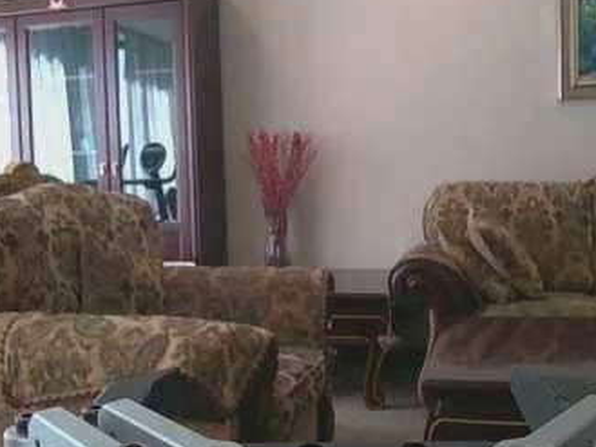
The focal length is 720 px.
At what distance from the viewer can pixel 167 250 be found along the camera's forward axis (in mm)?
3498

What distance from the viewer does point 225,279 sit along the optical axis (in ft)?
7.878

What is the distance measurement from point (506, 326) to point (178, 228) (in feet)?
5.990

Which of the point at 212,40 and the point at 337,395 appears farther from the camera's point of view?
the point at 212,40

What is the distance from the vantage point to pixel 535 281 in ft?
9.122

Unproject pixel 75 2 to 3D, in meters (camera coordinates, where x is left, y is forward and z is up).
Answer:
(1.103, 3.530, 1.094)

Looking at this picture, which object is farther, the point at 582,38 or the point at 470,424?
the point at 582,38

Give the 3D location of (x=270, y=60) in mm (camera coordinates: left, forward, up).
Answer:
(143, 3721, 850)

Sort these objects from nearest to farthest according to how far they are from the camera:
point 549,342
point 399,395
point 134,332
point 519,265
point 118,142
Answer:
point 134,332 < point 549,342 < point 519,265 < point 399,395 < point 118,142

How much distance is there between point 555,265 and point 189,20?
202.6 centimetres

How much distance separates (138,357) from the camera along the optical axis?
1.438 m

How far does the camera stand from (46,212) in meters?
1.893

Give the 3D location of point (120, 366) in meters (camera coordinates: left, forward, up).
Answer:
(0.357, 1.440, -0.288)

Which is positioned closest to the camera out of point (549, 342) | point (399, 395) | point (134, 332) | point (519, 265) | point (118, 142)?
point (134, 332)

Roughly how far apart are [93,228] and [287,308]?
2.154ft

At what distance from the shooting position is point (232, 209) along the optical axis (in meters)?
3.814

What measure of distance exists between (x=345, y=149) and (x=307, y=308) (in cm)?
152.8

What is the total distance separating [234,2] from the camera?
3.754m

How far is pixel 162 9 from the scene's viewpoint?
3.428 meters

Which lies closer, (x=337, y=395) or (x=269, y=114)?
(x=337, y=395)

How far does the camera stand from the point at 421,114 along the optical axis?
354.9cm

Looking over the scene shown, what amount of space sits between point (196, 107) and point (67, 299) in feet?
5.803

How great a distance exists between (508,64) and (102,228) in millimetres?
2212
